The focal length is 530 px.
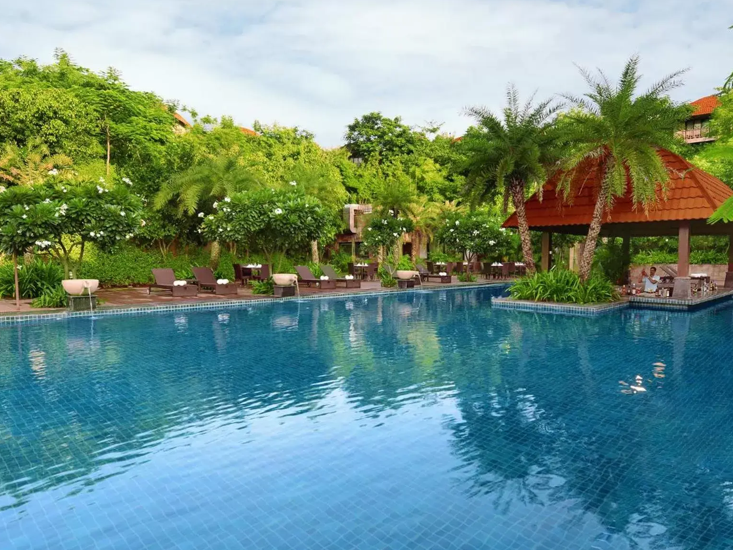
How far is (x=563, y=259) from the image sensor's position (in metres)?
29.6

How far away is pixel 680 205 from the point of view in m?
16.1

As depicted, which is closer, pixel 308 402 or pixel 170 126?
pixel 308 402

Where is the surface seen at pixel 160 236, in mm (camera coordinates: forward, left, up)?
(24109, 8949, 1712)

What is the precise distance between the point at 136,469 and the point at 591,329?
10.9 meters

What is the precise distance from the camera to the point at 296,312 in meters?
16.5

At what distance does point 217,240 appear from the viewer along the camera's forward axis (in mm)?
22740

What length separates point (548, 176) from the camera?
58.7ft

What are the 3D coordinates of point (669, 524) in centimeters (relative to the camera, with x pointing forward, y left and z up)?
(395, -237, -195)

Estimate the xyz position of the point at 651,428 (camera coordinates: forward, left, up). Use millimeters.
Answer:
(5963, -3349, -1798)

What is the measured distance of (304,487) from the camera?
4892mm

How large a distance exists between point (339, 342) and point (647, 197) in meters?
10.7

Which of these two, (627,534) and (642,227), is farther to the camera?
(642,227)

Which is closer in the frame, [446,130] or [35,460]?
[35,460]

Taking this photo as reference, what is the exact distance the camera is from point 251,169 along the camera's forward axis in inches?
982

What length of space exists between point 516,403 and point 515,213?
13.8m

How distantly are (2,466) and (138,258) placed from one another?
63.4 feet

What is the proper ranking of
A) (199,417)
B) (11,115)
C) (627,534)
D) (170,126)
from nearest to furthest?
(627,534)
(199,417)
(11,115)
(170,126)

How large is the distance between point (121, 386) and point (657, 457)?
289 inches

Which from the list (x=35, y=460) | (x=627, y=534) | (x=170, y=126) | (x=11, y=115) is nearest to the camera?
(x=627, y=534)

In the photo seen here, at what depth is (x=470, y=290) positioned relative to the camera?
23.8m

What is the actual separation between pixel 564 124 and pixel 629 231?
642cm

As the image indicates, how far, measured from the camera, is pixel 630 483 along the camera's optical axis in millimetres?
4649
